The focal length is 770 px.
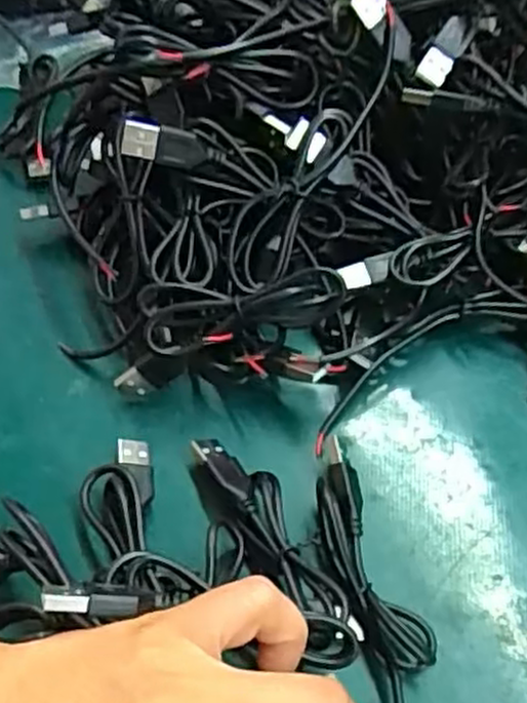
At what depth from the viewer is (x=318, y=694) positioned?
0.205 meters

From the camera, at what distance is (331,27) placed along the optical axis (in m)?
0.337

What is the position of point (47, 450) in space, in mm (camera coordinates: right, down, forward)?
(-87, 42, 316)

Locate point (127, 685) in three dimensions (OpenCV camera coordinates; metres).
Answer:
(-0.035, 0.088, 0.195)

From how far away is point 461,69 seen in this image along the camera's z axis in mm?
339

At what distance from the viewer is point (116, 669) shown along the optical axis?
20.0 cm

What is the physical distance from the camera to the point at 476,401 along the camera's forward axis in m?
0.324

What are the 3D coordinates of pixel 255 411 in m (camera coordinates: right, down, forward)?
(-0.003, 0.027, 0.328)

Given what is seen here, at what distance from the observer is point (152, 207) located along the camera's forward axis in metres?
0.336

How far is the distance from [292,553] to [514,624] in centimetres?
8.6

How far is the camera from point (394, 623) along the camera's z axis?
0.260m

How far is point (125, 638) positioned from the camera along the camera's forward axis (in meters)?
0.210

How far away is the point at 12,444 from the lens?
0.317m

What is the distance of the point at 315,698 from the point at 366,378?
5.98 inches
